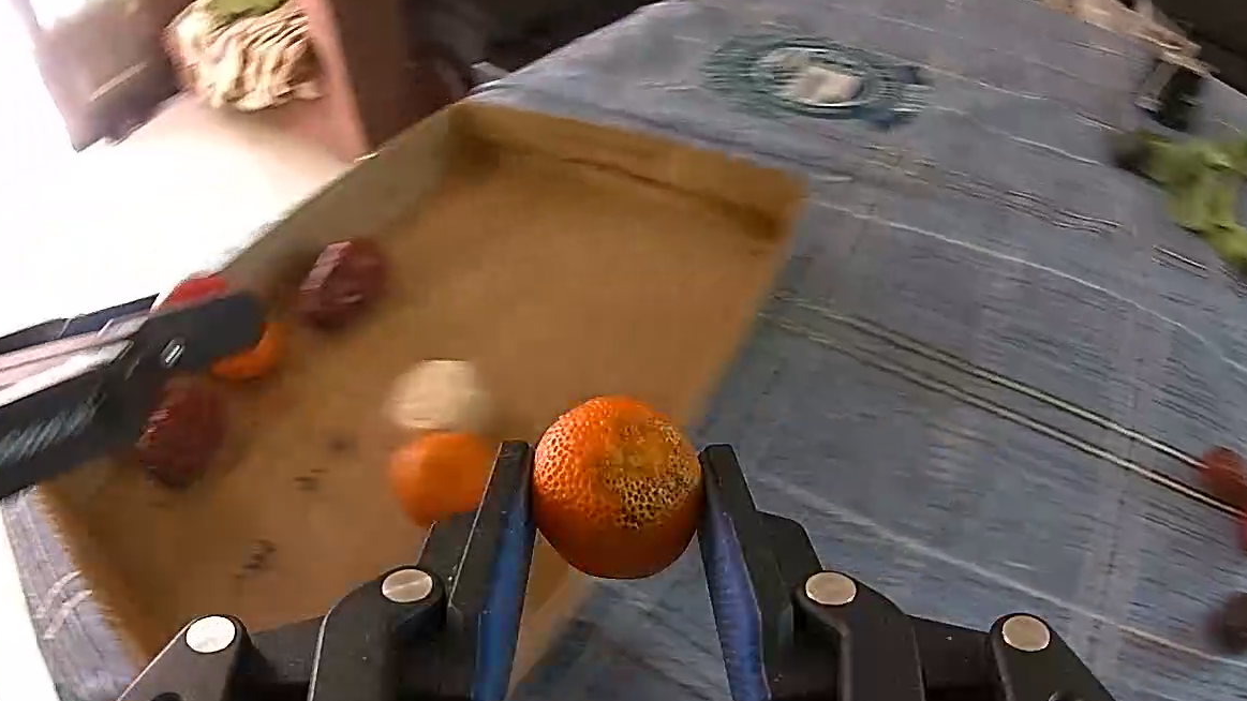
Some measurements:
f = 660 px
- I'm curious how wide the orange is. (Unit: mm)
= 28
- the depth at the blue plaid cloth? (Unit: mm)
= 258
- Next, the distance between the blue plaid cloth located at x=994, y=324 and the orange located at x=617, y=490. (Unit: mm)
= 232
